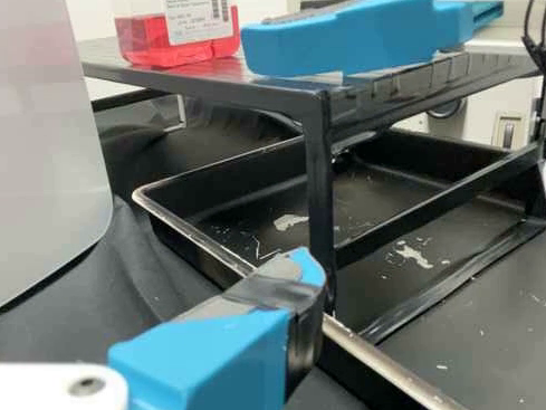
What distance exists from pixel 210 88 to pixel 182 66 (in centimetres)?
6.9

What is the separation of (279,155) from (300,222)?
3.67 inches

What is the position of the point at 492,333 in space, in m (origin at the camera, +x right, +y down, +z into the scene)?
(0.124, 0.073, 0.295)

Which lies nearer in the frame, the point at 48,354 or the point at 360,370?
the point at 360,370

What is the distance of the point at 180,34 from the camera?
1.075ft

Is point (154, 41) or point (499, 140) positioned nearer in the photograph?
point (154, 41)

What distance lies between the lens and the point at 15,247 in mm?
346

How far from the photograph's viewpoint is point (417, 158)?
1.654ft

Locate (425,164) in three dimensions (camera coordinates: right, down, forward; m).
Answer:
(0.147, -0.039, 0.498)

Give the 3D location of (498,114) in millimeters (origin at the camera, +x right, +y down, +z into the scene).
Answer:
(229, -92, 534)

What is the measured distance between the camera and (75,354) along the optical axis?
296 millimetres

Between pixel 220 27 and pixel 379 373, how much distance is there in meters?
0.246

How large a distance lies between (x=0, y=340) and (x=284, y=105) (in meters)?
0.239

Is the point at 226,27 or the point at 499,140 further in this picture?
the point at 499,140

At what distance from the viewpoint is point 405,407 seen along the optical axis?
0.214 m

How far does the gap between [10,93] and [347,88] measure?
9.33 inches

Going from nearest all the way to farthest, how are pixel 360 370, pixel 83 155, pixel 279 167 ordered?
pixel 360 370
pixel 83 155
pixel 279 167

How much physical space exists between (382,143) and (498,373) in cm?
30.5

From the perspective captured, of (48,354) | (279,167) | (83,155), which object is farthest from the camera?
(279,167)

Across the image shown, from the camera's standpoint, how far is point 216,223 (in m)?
0.442

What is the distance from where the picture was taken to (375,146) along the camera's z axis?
54.0cm

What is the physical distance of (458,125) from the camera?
0.560m

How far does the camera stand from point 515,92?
0.525 meters
